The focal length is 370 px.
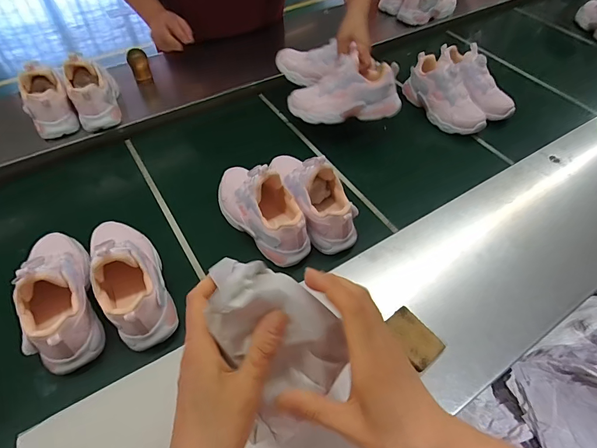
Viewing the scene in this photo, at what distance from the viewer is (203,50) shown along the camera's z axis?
0.919 m

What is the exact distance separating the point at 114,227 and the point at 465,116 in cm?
69.8

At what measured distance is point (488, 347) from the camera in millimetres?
478

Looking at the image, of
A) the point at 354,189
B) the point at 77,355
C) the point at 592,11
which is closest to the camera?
the point at 77,355

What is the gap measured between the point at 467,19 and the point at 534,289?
1.164 meters

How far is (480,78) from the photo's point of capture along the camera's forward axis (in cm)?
79.8

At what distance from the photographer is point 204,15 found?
2.864 ft

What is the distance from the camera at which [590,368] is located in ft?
2.146

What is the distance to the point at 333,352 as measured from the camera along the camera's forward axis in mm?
279

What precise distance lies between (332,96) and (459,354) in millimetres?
487

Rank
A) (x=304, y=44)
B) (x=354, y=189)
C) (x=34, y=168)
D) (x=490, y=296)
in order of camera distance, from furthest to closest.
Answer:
(x=304, y=44)
(x=34, y=168)
(x=354, y=189)
(x=490, y=296)

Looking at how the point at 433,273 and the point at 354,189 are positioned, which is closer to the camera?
the point at 433,273

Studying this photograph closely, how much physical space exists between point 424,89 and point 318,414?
74.7 centimetres

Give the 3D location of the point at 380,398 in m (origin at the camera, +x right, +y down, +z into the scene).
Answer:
(0.054, 0.114, 0.242)

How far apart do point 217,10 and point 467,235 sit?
74.9 centimetres

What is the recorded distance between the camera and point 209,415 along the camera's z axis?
23.0 cm

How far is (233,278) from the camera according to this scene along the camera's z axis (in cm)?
25.3

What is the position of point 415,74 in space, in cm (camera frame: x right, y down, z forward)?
(25.9, -33.0, 81.4)

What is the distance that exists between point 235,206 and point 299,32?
1.667 m

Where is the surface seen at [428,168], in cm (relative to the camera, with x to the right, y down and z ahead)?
(29.6, -12.7, 84.1)

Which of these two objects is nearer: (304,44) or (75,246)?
(75,246)

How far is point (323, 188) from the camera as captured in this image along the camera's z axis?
605 millimetres
